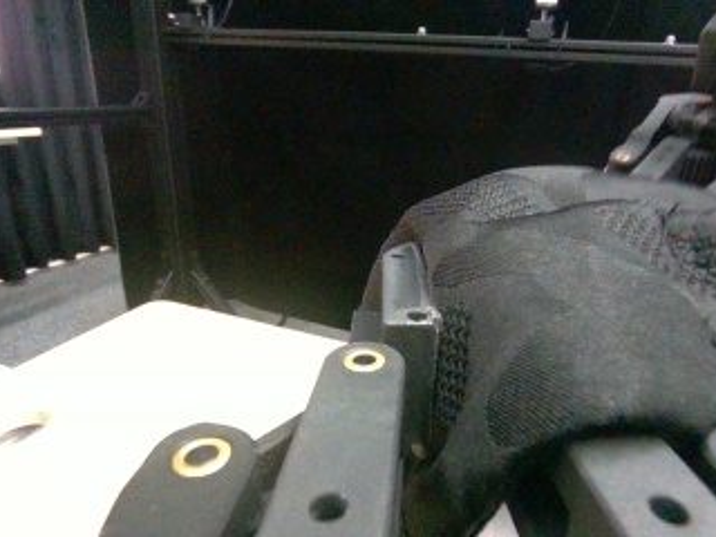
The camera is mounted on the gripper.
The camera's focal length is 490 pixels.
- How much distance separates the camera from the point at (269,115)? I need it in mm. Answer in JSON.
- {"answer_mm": 1156}
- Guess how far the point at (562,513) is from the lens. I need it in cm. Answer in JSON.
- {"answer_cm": 6.3}
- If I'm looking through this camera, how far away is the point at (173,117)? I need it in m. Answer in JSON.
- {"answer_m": 1.149}
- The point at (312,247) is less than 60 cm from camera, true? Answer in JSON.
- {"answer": false}
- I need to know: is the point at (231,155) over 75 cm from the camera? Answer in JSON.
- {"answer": true}
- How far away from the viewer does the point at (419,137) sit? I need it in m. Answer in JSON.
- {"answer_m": 1.041}
